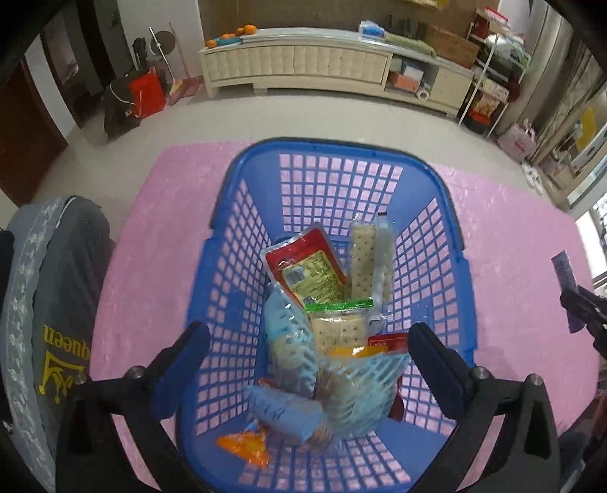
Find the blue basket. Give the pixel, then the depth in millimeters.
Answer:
[452,212], 153 millimeters

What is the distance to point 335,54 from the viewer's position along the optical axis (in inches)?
36.64

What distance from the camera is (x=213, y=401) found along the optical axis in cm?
12.1

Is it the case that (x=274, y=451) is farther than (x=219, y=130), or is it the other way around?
(x=219, y=130)

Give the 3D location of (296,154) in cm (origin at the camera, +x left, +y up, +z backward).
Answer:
(0.9, 8.3, -18.2)

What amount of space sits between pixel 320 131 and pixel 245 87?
0.73m

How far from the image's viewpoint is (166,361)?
0.07 meters

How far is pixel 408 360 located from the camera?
6.77 inches

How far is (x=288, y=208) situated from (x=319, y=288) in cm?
9.0

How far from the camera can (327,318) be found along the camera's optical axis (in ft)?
0.70

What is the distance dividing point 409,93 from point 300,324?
5.160 ft

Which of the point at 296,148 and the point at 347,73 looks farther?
the point at 347,73

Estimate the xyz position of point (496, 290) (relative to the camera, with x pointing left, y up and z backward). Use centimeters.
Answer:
(-27.9, -5.4, -25.8)

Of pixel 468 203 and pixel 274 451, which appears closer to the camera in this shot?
pixel 274 451

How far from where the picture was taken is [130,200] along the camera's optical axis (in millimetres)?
842

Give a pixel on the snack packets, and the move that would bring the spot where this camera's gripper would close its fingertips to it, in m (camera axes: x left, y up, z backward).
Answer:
[323,277], offset (-0.017, 0.010, -0.118)

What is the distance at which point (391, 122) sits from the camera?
1.09m

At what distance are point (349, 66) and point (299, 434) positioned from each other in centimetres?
150.0

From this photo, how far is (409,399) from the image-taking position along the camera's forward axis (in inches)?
6.13
